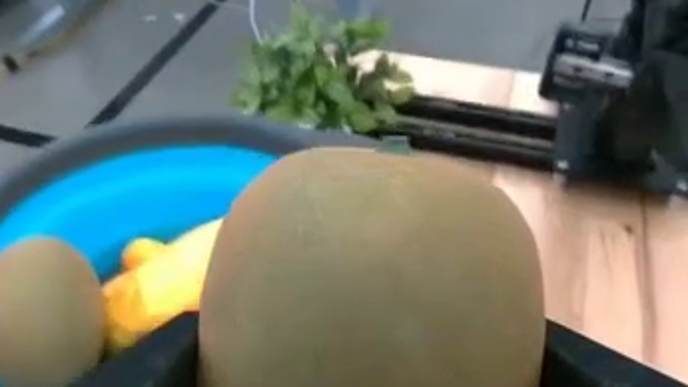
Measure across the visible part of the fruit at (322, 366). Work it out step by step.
Actual span: about 4.5 cm
Edge pixels: (201, 363), (537, 374)
Span in pixels = sqrt((537 - 201)^2 + (374 - 363)^2) = 336 px
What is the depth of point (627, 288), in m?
0.54
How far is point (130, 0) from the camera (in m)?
2.79
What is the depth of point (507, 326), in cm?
8.1
